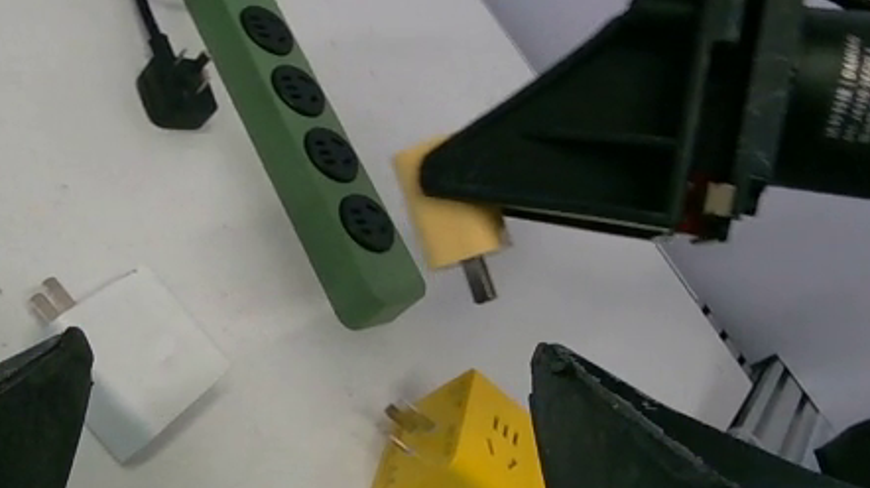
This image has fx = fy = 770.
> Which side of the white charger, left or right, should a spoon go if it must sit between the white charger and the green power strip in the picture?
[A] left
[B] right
B
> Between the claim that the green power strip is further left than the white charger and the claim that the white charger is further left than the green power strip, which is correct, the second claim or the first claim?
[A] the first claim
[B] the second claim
B
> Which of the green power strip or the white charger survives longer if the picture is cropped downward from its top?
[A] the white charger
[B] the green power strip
A
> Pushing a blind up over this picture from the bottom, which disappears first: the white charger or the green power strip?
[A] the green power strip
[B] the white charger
B
